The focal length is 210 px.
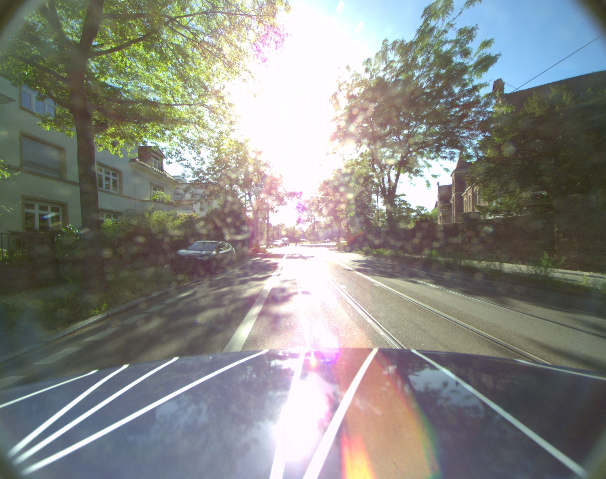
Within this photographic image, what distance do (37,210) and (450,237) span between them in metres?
24.0

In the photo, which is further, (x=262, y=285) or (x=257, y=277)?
(x=257, y=277)

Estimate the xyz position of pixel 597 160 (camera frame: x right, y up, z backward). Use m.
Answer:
(13.92, 3.86, -10.09)

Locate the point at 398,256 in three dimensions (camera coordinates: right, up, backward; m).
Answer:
(6.54, -1.05, -14.81)

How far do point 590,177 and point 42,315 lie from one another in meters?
22.2

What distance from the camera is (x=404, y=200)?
4260 cm

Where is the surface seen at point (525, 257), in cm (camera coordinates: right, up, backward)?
(995, -69, -955)

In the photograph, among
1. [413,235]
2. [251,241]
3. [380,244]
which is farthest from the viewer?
[251,241]

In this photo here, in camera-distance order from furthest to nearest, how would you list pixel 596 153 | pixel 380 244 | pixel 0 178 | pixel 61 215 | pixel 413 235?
1. pixel 380 244
2. pixel 413 235
3. pixel 61 215
4. pixel 596 153
5. pixel 0 178

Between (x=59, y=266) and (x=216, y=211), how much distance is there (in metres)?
21.2

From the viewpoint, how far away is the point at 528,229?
31.0ft

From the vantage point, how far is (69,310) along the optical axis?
4.82m

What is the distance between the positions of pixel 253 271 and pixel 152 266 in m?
5.79

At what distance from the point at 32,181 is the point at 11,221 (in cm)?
228

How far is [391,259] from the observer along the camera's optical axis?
15.1 meters

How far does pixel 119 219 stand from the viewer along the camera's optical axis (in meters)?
10.7

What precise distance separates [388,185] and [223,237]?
21294mm

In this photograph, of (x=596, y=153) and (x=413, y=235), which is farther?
(x=413, y=235)

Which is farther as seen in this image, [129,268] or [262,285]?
[129,268]

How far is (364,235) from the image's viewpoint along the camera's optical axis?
31.7 metres

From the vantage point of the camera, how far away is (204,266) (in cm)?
984

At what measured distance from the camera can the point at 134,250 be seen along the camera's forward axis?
11.4m

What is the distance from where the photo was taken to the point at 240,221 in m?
31.0
